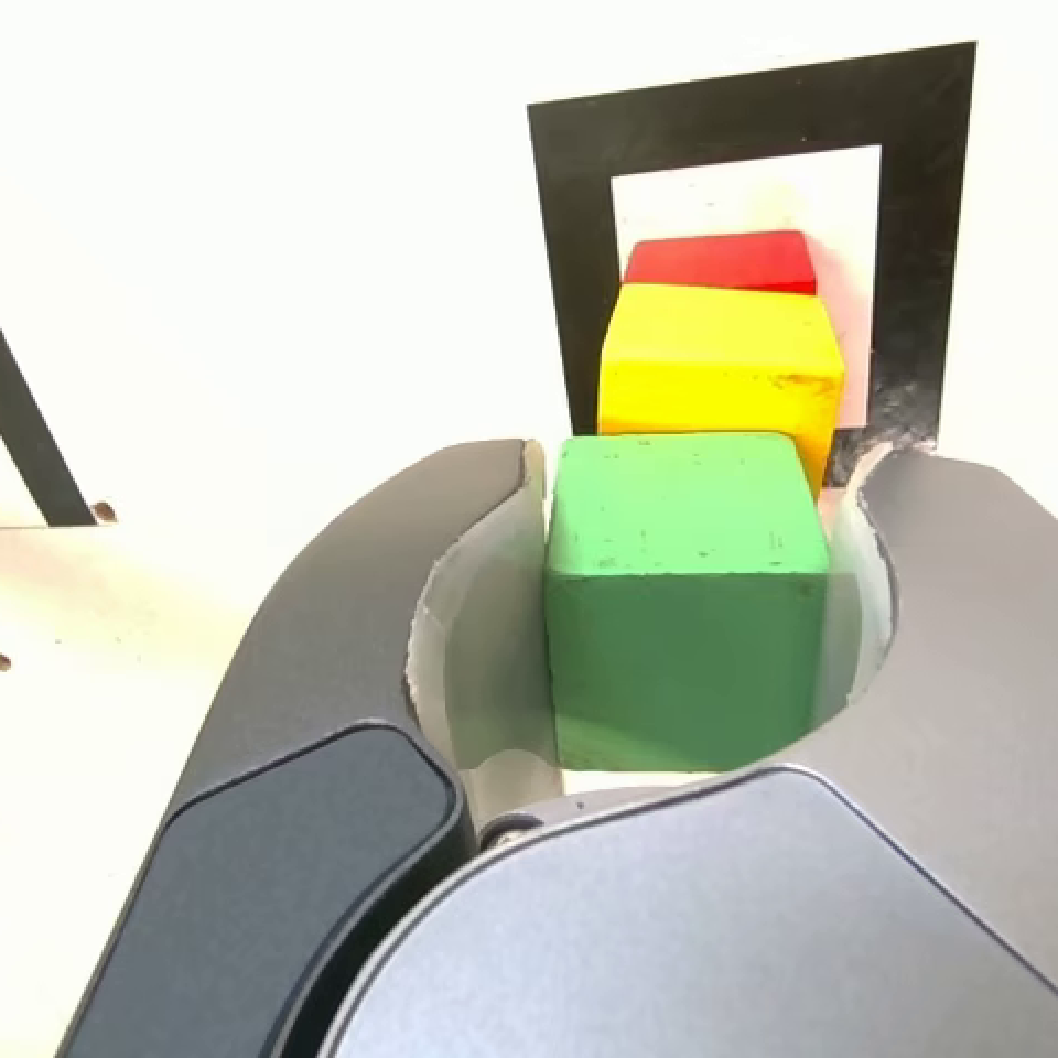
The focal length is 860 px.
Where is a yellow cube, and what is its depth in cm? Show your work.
Position in the image: (697, 358)
Edges: (605, 350), (838, 400)
Size in pixels = sqrt((838 - 605)^2 + (400 - 350)^2) = 238 px
Real size: about 3.9 cm
Depth = focal length * real size / size in pixels = 860 * 3.9 / 238 = 14.1 cm
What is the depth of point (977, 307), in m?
0.21
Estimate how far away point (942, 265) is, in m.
0.20
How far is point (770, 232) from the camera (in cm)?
20.6
